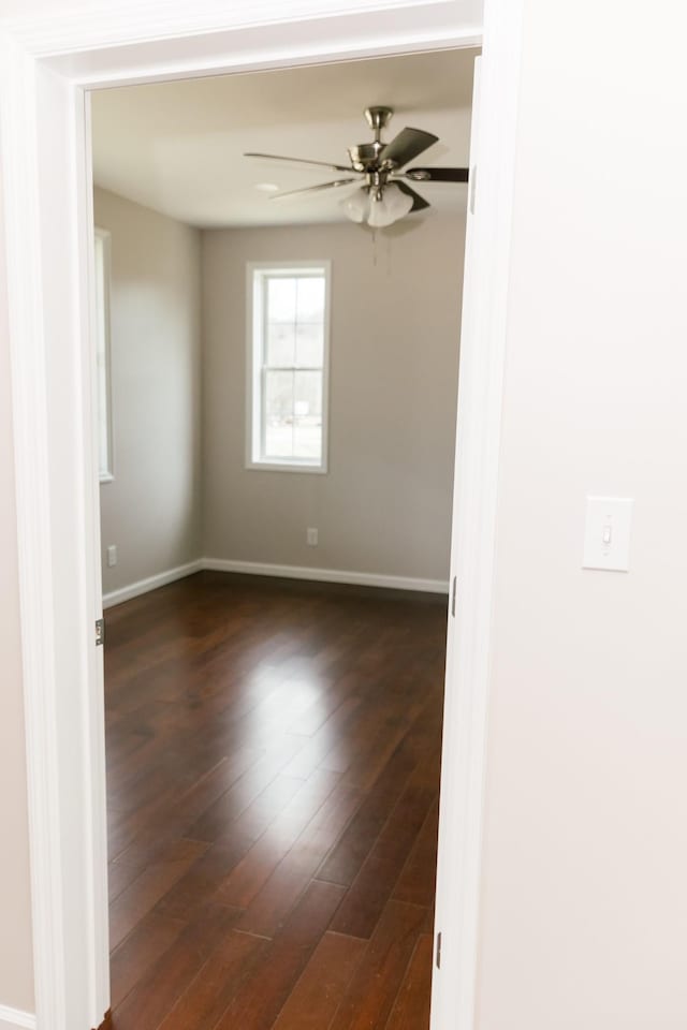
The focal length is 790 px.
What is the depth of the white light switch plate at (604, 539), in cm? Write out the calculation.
Opposite edges: (609, 496), (604, 571)
Physical span: about 12.2 cm
Span in pixels = sqrt((609 - 604)^2 + (571 - 496)^2) = 75 px
Depth = focal length * physical span / span in pixels = 790 * 12.2 / 75 = 128.5 cm
